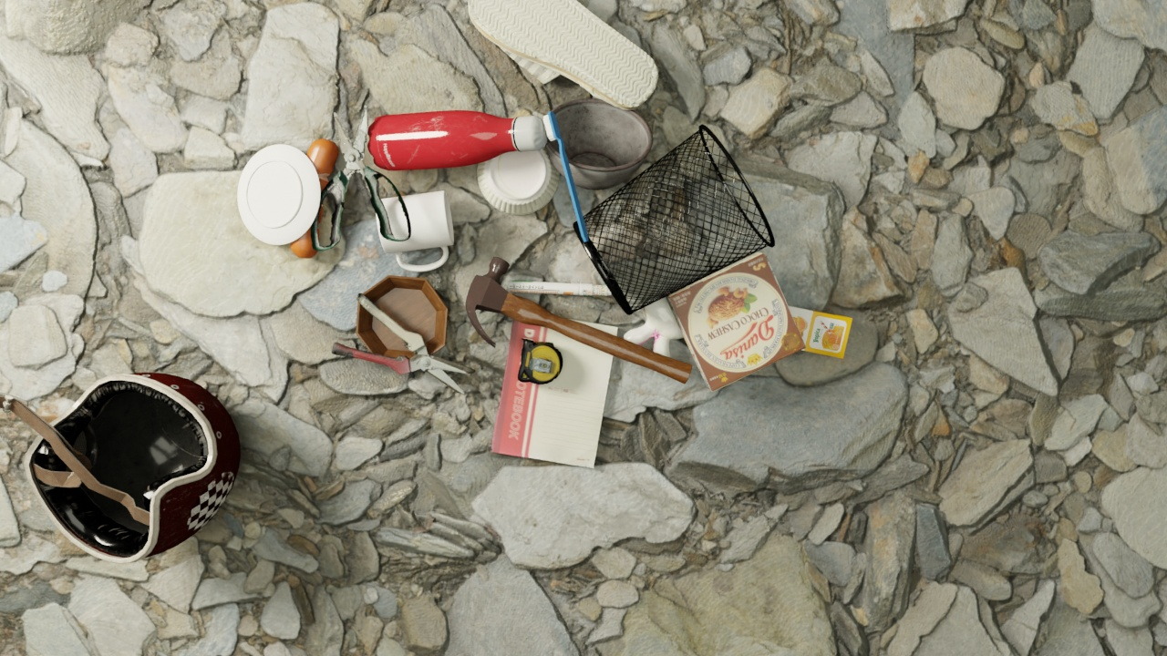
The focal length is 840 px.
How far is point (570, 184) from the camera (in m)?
1.04
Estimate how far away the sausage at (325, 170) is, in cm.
113.5
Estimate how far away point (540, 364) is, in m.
1.15
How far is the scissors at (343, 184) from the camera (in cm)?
108.2
